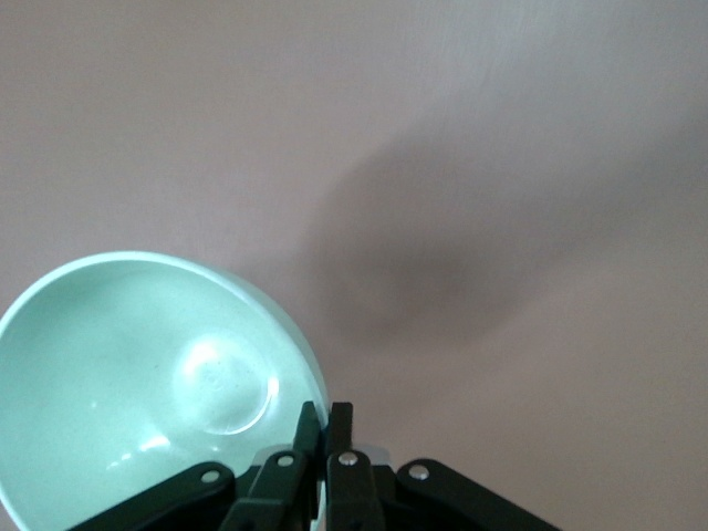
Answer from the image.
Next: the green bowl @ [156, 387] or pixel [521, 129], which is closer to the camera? the green bowl @ [156, 387]
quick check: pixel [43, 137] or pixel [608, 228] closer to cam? pixel [608, 228]
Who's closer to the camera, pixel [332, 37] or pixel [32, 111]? pixel [332, 37]
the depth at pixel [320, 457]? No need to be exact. 134 mm
